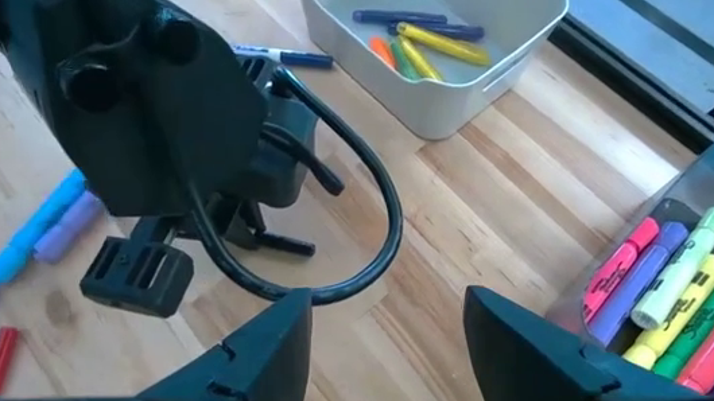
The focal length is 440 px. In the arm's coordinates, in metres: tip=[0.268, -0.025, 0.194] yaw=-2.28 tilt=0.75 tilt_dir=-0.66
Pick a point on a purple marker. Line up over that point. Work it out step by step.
Purple marker: pixel (608, 320)
Where the gripper would land: (381, 368)
Error right in the picture: about 0.155 m
Error up in the picture: about 0.029 m
Picture right, in the arm's axes = (cos(yaw), sin(yaw)) = (cos(-2.28), sin(-2.28)) = (-0.651, -0.759)
Picture up, in the arm's axes = (-sin(yaw), cos(yaw)) = (0.759, -0.651)
Move = error right * picture right + error up * picture up = 0.155 * (-0.651, -0.759) + 0.029 * (0.759, -0.651) = (-0.079, -0.137) m
Goal = tip + move = (0.268, -0.025) + (-0.079, -0.137) = (0.189, -0.162) m
Length of the move = sqrt((-0.079)^2 + (-0.137)^2) = 0.158 m
Lined up to begin with (within 0.02 m)? 0.158 >= 0.02, so no
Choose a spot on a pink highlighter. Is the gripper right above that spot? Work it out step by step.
Pink highlighter: pixel (610, 271)
Where the gripper would land: (381, 368)
Error right in the picture: about 0.164 m
Error up in the picture: about 0.064 m
Picture right, in the arm's axes = (cos(yaw), sin(yaw)) = (cos(-2.28), sin(-2.28)) = (-0.651, -0.759)
Picture up, in the arm's axes = (-sin(yaw), cos(yaw)) = (0.759, -0.651)
Move = error right * picture right + error up * picture up = 0.164 * (-0.651, -0.759) + 0.064 * (0.759, -0.651) = (-0.058, -0.166) m
Goal = tip + move = (0.268, -0.025) + (-0.058, -0.166) = (0.210, -0.191) m
Length of the move = sqrt((-0.058)^2 + (-0.166)^2) = 0.176 m
Lined up (within 0.02 m)? 0.176 >= 0.02, so no
